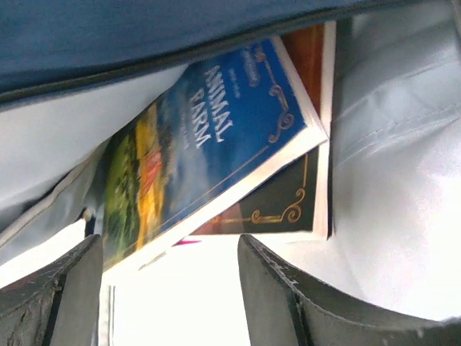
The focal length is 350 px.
How far am I from the darker book near x=274, y=200, measured at the fingertips (centimetres)?
8 cm
